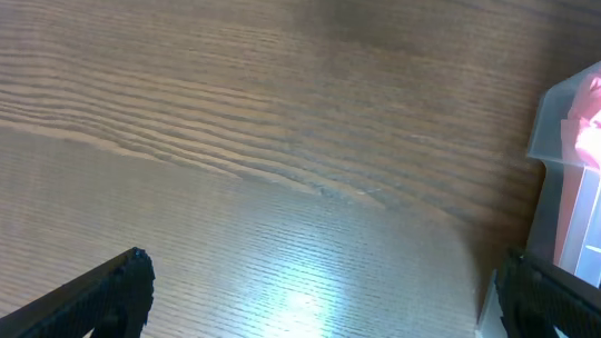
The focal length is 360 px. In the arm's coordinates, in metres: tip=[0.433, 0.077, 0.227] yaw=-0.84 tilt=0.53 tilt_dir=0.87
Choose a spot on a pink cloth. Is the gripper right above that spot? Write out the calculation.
Pink cloth: pixel (597, 136)
Going straight down, the gripper lands at: (334, 192)
Offset right in the picture ≈ 0.151 m
Offset up in the picture ≈ 0.044 m
Picture right, in the arm's axes = (cos(yaw), sin(yaw)) = (cos(-0.84), sin(-0.84)) = (0.667, -0.745)
Picture up, in the arm's axes = (-sin(yaw), cos(yaw)) = (0.745, 0.667)
Move = offset right * picture right + offset up * picture up = 0.151 * (0.667, -0.745) + 0.044 * (0.745, 0.667) = (0.133, -0.083) m
Goal = tip + move = (0.433, 0.077) + (0.133, -0.083) = (0.566, -0.006) m
Distance to move = sqrt(0.133^2 + (-0.083)^2) = 0.157 m
Lined up (within 0.02 m)? 0.157 >= 0.02, so no
